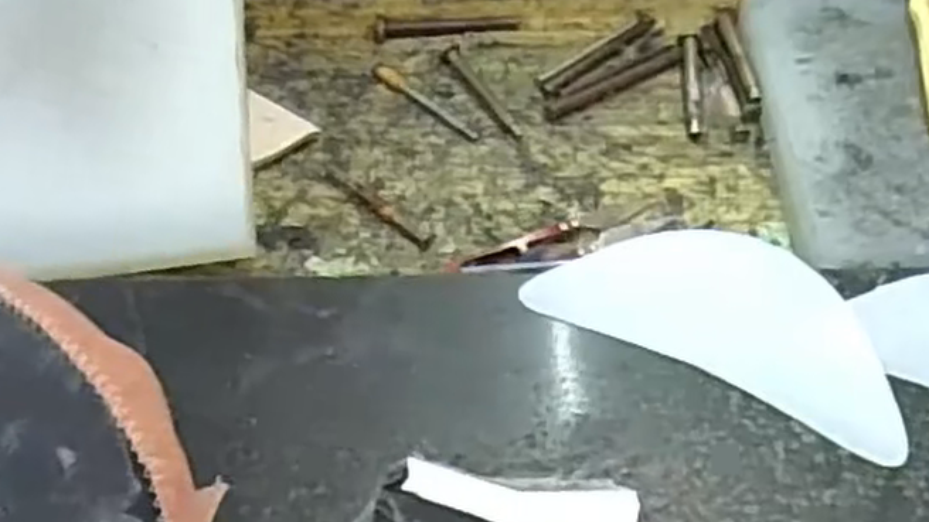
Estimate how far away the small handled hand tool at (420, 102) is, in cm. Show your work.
Edges: (373, 67), (479, 138)
True size across the line of sight: about 7.0 cm
Size in pixels = sqrt((479 - 373)^2 + (138 - 67)^2) = 128 px
Focal length: about 1000 px
Distance from the camera = focal length * true size / size in pixels = 1000 * 7.0 / 128 = 54.7 cm
